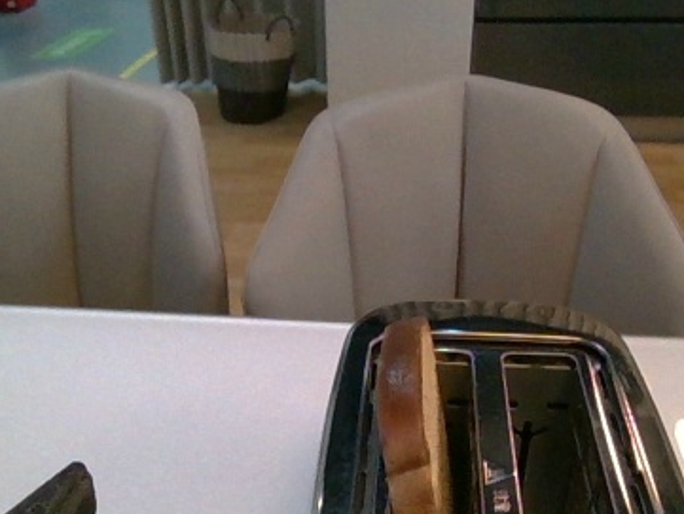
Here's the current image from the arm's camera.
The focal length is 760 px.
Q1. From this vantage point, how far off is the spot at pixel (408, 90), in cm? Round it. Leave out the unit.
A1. 89

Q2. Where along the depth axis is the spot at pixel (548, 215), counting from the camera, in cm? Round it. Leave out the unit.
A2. 87

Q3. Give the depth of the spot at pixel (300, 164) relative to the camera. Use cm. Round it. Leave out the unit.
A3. 87

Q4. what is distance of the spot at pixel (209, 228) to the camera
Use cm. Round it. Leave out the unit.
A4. 88

